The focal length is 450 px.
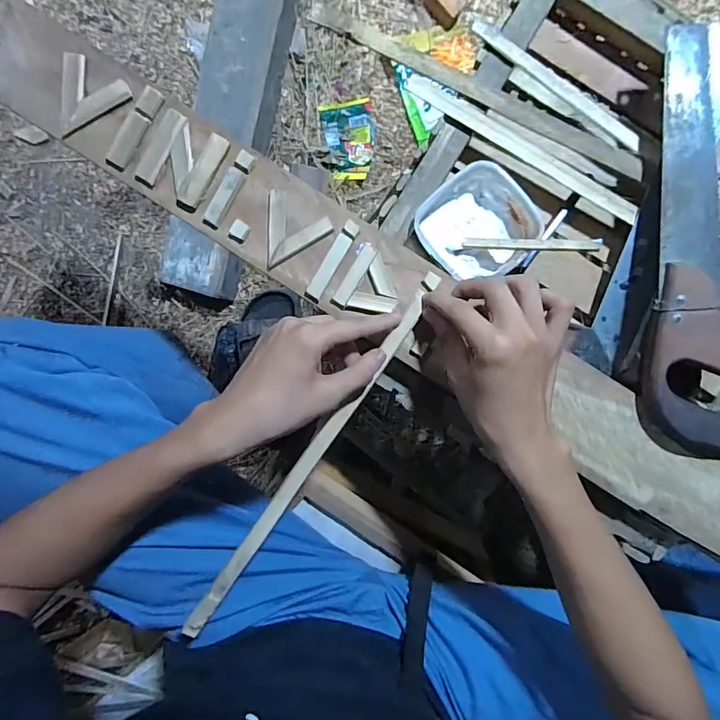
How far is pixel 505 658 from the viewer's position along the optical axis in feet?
1.510

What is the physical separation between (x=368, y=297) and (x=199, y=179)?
0.174 meters

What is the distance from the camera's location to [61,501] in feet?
1.097

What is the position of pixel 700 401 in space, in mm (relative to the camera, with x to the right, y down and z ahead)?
(336, 41, 442)

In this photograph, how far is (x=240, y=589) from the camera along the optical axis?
0.459 metres

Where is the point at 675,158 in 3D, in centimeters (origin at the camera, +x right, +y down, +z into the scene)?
(26.1, -16.7, 37.1)

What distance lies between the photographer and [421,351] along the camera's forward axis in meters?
0.387

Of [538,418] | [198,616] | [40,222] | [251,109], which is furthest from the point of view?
[40,222]

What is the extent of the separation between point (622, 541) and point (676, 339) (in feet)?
0.659

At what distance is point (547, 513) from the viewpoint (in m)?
0.333

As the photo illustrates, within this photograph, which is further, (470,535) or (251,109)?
(470,535)

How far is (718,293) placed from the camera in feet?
1.223

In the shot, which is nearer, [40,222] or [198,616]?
[198,616]

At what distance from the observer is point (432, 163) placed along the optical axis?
1.341ft

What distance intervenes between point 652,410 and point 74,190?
0.929 metres

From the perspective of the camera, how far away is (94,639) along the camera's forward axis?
2.685 ft

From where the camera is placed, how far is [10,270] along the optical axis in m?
0.793

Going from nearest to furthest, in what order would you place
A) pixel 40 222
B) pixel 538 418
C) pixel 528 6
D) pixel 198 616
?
pixel 538 418 → pixel 198 616 → pixel 528 6 → pixel 40 222

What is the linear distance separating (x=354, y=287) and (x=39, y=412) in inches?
10.98

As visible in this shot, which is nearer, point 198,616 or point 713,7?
point 198,616

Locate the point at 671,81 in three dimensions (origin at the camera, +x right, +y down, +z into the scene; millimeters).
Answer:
(257, -230, 370)

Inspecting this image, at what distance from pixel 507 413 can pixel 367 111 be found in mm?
637

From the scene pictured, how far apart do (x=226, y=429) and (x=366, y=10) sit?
2.623ft
